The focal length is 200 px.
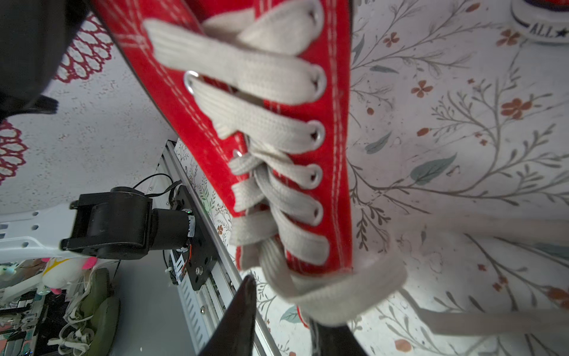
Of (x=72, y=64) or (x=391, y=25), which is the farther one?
(x=72, y=64)

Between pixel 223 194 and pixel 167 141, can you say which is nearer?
pixel 223 194

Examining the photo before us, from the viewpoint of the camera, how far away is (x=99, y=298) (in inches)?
21.37

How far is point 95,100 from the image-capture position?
444mm

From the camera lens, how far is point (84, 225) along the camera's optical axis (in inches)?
9.68

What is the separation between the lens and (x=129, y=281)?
0.531 m

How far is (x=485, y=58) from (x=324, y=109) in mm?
165

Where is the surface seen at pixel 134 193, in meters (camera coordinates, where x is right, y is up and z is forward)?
(-0.204, -0.025, 0.275)

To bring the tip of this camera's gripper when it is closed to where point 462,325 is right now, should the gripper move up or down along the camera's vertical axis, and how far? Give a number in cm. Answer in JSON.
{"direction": "down", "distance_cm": 3.8}

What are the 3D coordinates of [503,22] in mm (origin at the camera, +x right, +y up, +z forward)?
(159, 101, 142)

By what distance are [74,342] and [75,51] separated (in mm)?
642

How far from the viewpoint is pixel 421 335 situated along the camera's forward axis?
0.136 m

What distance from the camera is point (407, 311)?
0.143 metres

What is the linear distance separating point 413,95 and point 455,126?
0.041 meters

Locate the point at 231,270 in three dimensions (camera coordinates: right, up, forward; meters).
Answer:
(-0.071, -0.126, 0.278)

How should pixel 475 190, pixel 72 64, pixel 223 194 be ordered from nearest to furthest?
pixel 223 194 → pixel 475 190 → pixel 72 64

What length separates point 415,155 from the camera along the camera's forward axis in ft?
0.527

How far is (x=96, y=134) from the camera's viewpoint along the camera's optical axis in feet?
1.549

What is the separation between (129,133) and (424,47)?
61.9cm

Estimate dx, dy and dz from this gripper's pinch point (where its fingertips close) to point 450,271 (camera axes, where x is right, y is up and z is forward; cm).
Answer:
(11.2, -1.0, 3.8)

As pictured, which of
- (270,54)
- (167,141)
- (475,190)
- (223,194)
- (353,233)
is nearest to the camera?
(270,54)

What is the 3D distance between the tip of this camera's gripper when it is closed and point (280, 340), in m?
0.155

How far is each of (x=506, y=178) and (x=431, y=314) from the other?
0.096 metres

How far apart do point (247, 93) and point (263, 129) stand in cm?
1.2

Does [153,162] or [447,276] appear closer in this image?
[447,276]

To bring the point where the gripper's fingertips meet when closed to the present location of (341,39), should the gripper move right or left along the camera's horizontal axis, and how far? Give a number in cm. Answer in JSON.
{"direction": "right", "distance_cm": 1.7}

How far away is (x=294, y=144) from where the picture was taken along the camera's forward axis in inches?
2.70
